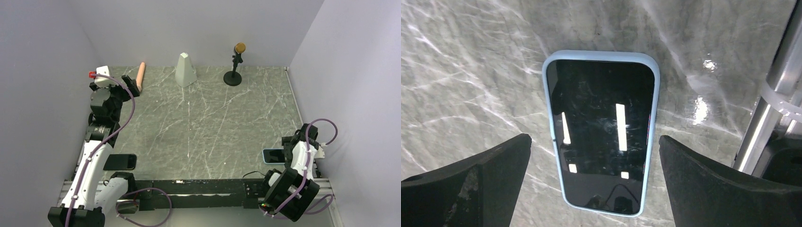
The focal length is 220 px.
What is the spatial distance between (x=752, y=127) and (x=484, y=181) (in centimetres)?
16.2

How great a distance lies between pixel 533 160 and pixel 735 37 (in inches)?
7.25

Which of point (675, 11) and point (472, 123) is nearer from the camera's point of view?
point (675, 11)

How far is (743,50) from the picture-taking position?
125mm

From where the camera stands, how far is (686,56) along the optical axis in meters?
0.132

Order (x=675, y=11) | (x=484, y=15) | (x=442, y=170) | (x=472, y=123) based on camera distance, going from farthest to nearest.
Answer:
(x=472, y=123) > (x=484, y=15) > (x=675, y=11) > (x=442, y=170)

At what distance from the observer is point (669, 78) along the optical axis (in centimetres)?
14.2

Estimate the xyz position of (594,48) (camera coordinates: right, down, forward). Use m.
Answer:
(-0.005, -0.042, 0.141)

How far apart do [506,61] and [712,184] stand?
14.8 centimetres

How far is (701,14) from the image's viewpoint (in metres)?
0.119

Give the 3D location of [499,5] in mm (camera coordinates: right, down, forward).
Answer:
(-64, -68, 138)

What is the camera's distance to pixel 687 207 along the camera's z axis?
10.0 cm

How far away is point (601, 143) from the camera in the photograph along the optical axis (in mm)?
168

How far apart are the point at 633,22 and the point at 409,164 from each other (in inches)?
11.55

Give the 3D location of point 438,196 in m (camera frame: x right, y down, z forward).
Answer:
(-0.050, 0.026, 0.068)

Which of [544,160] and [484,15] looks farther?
[544,160]

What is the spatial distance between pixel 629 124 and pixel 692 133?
0.048m

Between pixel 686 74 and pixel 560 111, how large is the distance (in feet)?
0.288

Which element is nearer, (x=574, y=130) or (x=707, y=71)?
(x=707, y=71)

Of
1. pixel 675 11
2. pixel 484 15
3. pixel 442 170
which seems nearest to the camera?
pixel 442 170

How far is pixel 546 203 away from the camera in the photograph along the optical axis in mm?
242

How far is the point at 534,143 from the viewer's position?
0.645ft

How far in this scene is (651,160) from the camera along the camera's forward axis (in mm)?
181
